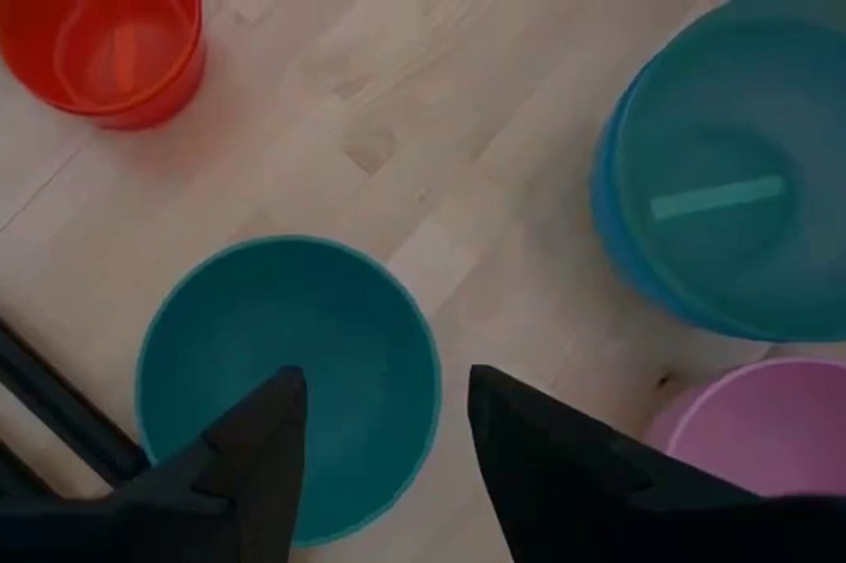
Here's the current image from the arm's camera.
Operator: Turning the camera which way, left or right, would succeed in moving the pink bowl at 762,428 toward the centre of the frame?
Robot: Right.
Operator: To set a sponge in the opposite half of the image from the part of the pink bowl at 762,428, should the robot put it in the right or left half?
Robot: Left.
